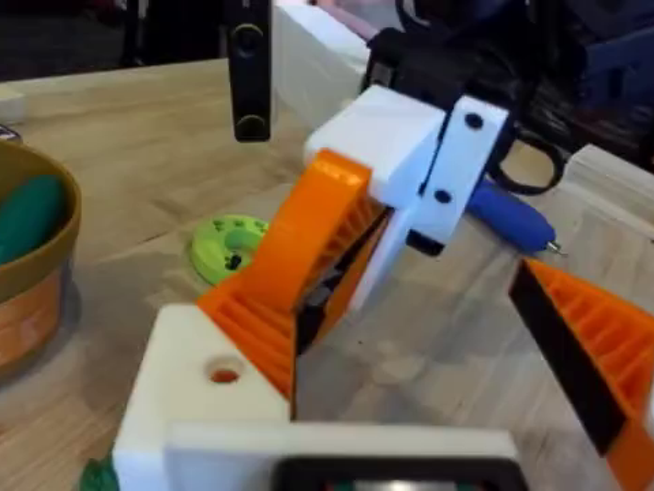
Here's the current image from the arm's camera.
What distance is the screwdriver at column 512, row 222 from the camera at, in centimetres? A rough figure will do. 59 centimetres
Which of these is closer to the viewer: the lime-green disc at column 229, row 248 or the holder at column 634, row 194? the lime-green disc
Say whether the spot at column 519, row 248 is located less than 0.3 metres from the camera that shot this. no
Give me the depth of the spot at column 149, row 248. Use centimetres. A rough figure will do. 41 centimetres
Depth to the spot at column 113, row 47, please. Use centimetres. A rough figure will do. 301 centimetres
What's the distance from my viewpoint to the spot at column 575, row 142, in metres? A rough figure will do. 1.70 metres
